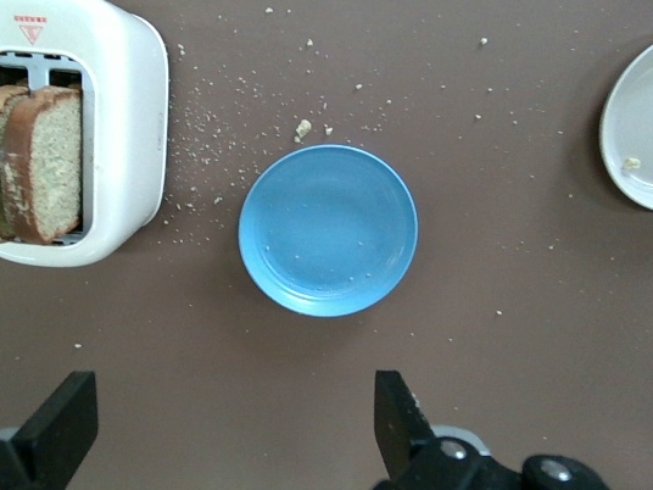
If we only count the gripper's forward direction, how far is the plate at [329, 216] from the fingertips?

about 37.7 cm

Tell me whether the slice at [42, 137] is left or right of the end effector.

left

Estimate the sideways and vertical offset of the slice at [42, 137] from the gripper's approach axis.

13.8 cm left, 9.2 cm up

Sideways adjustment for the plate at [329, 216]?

8.0 cm right

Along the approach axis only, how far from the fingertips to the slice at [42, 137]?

about 15.2 cm

